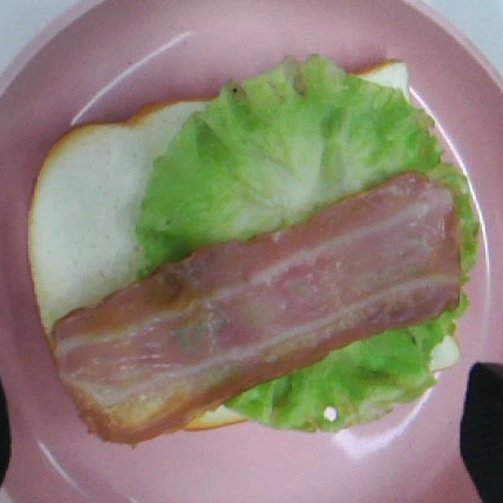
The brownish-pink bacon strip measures 4.3 centimeters across.
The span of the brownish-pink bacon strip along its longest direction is 13.2 centimeters.
